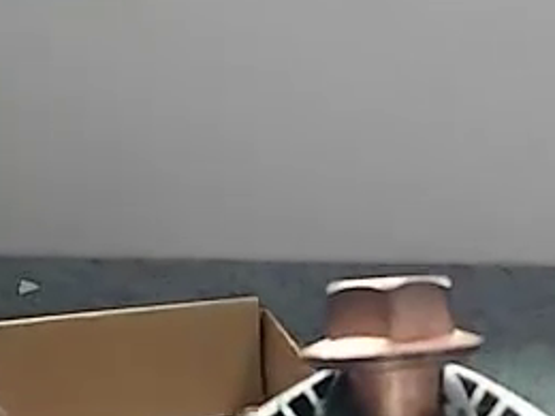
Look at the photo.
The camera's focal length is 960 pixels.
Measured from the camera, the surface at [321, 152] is twenty-one inches away.
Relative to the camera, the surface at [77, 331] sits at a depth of fifteen inches.
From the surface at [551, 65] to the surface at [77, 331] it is thirteen inches.
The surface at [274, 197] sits twenty-two inches from the camera.
